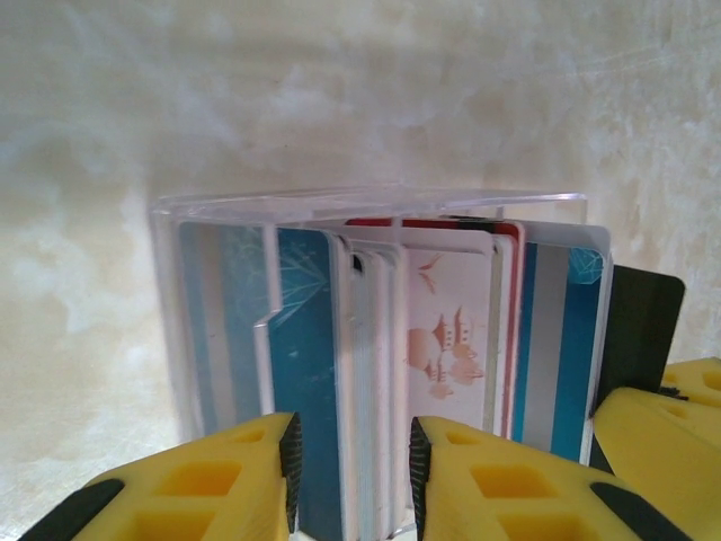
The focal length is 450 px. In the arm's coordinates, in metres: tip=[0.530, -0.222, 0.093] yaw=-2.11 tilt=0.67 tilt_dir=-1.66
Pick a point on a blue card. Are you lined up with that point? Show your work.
Blue card: at (561, 276)
Going straight down, the gripper lands at: (325, 412)
Offset right in the picture ≈ 0.062 m
Offset up in the picture ≈ 0.029 m
Picture right, in the arm's axes = (cos(yaw), sin(yaw)) = (cos(-2.11), sin(-2.11)) = (-0.513, -0.858)
Picture up, in the arm's axes = (-sin(yaw), cos(yaw)) = (0.858, -0.513)
Move = offset right · picture right + offset up · picture up = 0.062 · (-0.513, -0.858) + 0.029 · (0.858, -0.513) = (-0.007, -0.068) m
Target = tip + move = (0.530, -0.222) + (-0.007, -0.068) = (0.523, -0.290) m
Distance to move = √((-0.007)² + (-0.068)²) = 0.068 m
Lined up (within 0.02 m)? 0.068 ≥ 0.02, so no
